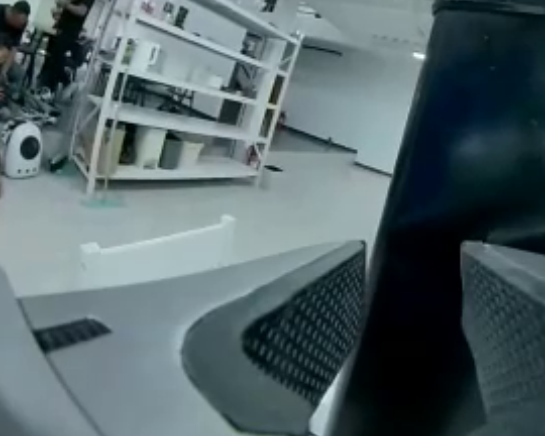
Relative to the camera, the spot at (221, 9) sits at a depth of 2.83 metres.
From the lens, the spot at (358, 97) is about 5.00 metres away.
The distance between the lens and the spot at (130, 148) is 3.03 metres.
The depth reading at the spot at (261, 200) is 3.66 metres.
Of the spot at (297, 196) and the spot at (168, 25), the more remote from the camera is the spot at (297, 196).
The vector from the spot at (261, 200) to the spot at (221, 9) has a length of 2.09 metres.
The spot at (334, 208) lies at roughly 3.73 metres from the camera.
